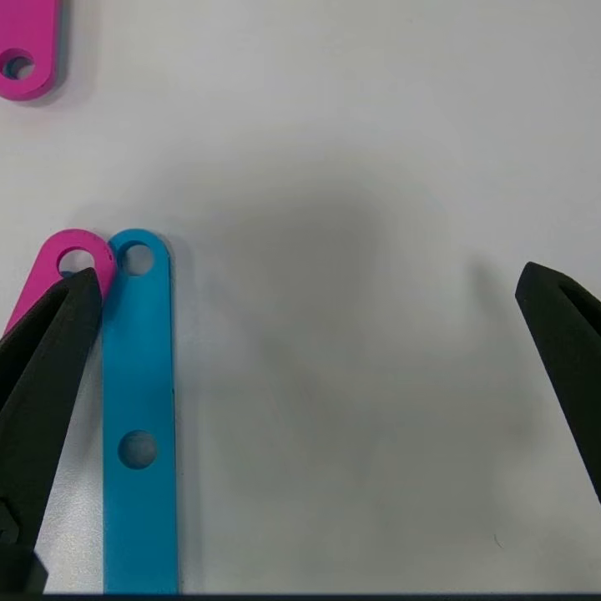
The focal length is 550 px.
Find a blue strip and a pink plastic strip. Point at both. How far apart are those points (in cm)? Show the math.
Blue strip: pixel (135, 335), depth ≈ 14.6 cm
Pink plastic strip: pixel (35, 38), depth ≈ 15.4 cm
Difference in the image plane ≈ 8.9 cm
Depth difference = 15.4 − 14.6 = 0.8 cm
Straight-line distance = √(difference in the image plane² + depth difference²) = √(8.9² + 0.8²) = 8.9 cm
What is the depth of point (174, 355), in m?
0.153
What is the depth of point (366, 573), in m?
0.148
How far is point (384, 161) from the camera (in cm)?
17.3
